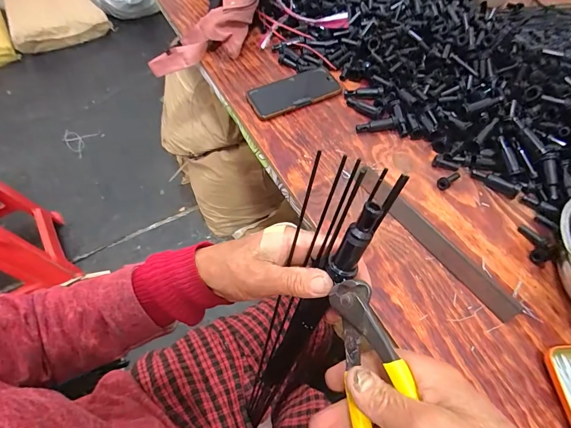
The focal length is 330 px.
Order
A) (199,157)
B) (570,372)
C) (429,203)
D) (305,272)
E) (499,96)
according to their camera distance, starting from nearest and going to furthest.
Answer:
(305,272) → (570,372) → (429,203) → (499,96) → (199,157)

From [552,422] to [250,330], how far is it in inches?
16.34

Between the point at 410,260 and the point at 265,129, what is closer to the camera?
the point at 410,260

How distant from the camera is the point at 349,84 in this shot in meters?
0.635

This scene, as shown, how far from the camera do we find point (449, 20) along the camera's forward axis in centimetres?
59.5

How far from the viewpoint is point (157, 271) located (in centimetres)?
29.5

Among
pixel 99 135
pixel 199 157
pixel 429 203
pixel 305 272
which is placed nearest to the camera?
pixel 305 272

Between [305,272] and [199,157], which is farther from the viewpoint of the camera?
[199,157]

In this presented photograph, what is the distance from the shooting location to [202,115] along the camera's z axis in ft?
3.193

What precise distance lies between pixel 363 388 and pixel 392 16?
2.157 ft

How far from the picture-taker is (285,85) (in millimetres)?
627

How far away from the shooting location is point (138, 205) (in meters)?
1.478

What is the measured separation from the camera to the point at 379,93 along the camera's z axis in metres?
0.596

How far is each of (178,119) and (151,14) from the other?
1798mm

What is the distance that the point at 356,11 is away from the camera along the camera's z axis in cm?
68.9

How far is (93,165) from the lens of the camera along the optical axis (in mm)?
1632

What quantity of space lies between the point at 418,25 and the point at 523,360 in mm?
554

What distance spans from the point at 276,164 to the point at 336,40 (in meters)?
0.326

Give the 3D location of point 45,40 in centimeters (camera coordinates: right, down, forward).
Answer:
(-156.2, -112.8, 217.6)

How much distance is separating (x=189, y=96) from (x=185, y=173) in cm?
54.3

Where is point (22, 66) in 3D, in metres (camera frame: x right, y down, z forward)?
(-1.678, -0.944, 2.133)

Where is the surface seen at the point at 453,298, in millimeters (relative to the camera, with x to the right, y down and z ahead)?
(208, 106, 414)

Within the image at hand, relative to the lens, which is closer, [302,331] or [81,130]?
[302,331]
